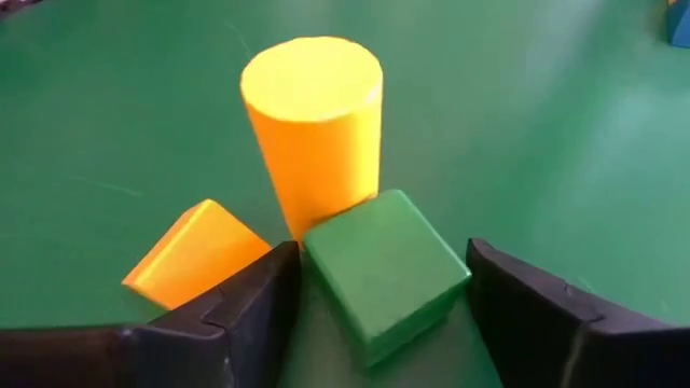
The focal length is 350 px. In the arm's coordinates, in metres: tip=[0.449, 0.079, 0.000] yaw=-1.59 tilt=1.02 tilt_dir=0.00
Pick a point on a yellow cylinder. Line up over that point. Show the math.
Yellow cylinder: pixel (315, 130)
Spot straight below the gripper: (386, 253)
Error right in the picture ≈ -0.016 m
Error up in the picture ≈ -0.005 m (as if seen from straight overhead; perspective puts the point's pixel above the landing spot)
Picture right, in the arm's axes = (cos(yaw), sin(yaw)) = (cos(-1.59), sin(-1.59)) = (-0.019, -1.000)
Picture up, in the arm's axes = (-sin(yaw), cos(yaw)) = (1.000, -0.019)
Move = error right × picture right + error up × picture up = -0.016 × (-0.019, -1.000) + (-0.005) × (1.000, -0.019) = (-0.005, 0.016) m
Goal = tip + move = (0.449, 0.079) + (-0.005, 0.016) = (0.444, 0.095) m
Length of the move = √((-0.005)² + 0.016²) = 0.017 m
Already lined up (within 0.02 m)? 0.017 < 0.02, so yes
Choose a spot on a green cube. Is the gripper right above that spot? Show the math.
Green cube: pixel (383, 274)
Spot straight below the gripper: (386, 253)
Error right in the picture ≈ -0.004 m
Error up in the picture ≈ -0.019 m
Picture right, in the arm's axes = (cos(yaw), sin(yaw)) = (cos(-1.59), sin(-1.59)) = (-0.019, -1.000)
Picture up, in the arm's axes = (-sin(yaw), cos(yaw)) = (1.000, -0.019)
Move = error right × picture right + error up × picture up = -0.004 × (-0.019, -1.000) + (-0.019) × (1.000, -0.019) = (-0.019, 0.004) m
Goal = tip + move = (0.449, 0.079) + (-0.019, 0.004) = (0.430, 0.083) m
Length of the move = √((-0.019)² + 0.004²) = 0.019 m
Lined up (within 0.02 m)? 0.019 < 0.02, so yes
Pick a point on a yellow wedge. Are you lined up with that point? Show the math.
Yellow wedge: pixel (193, 253)
Spot straight below the gripper: (386, 253)
Error right in the picture ≈ -0.053 m
Error up in the picture ≈ -0.009 m
Picture right, in the arm's axes = (cos(yaw), sin(yaw)) = (cos(-1.59), sin(-1.59)) = (-0.019, -1.000)
Picture up, in the arm's axes = (-sin(yaw), cos(yaw)) = (1.000, -0.019)
Move = error right × picture right + error up × picture up = -0.053 × (-0.019, -1.000) + (-0.009) × (1.000, -0.019) = (-0.008, 0.053) m
Goal = tip + move = (0.449, 0.079) + (-0.008, 0.053) = (0.441, 0.132) m
Length of the move = √((-0.008)² + 0.053²) = 0.054 m
Lined up (within 0.02 m)? 0.054 ≥ 0.02, so no
